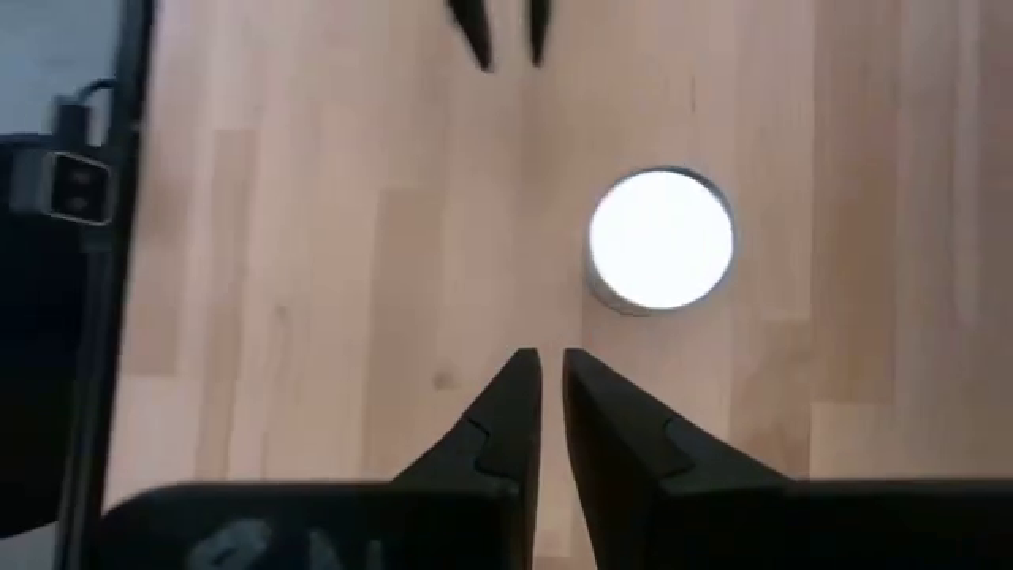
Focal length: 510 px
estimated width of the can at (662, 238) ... 7 cm
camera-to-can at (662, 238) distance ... 23 cm
